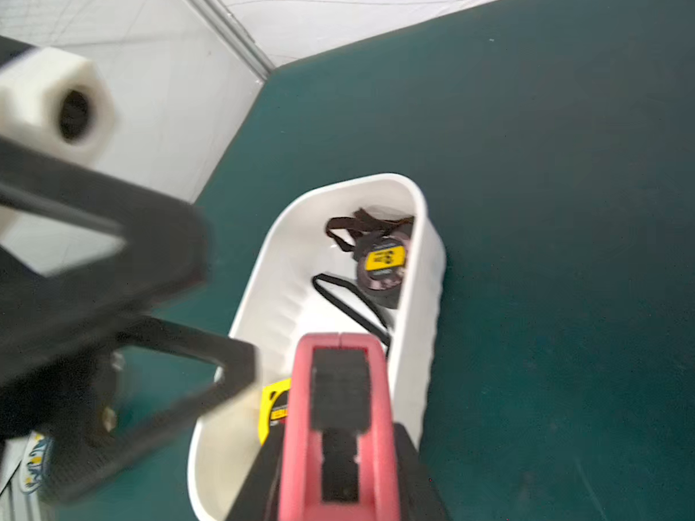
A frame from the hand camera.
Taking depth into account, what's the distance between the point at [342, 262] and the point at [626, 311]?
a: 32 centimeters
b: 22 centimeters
b: 22 centimeters
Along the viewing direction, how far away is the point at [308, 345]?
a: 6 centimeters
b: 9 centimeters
b: 9 centimeters
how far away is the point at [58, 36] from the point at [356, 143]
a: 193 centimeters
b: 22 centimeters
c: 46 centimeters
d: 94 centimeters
c: 46 centimeters
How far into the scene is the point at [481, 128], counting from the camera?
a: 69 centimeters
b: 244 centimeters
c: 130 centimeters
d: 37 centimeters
d: 37 centimeters
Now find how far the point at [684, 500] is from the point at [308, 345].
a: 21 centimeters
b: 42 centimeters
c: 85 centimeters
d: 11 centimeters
a: 21 centimeters
